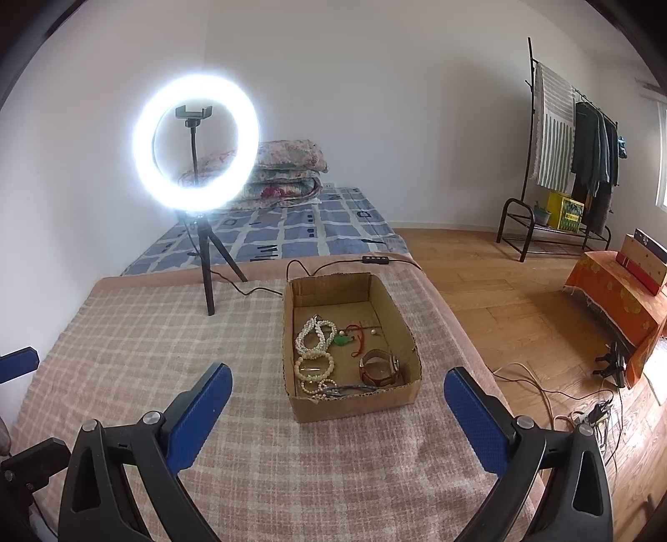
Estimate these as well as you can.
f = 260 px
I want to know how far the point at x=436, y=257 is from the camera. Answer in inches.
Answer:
approx. 56.2 in
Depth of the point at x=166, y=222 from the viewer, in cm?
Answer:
approx. 101.1 cm
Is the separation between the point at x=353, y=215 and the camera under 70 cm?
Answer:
no
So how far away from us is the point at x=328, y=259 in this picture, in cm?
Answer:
approx. 67.1 cm
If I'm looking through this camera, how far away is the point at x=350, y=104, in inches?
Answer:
approx. 51.4 in
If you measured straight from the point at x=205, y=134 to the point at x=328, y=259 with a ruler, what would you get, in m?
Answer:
approx. 1.383 m
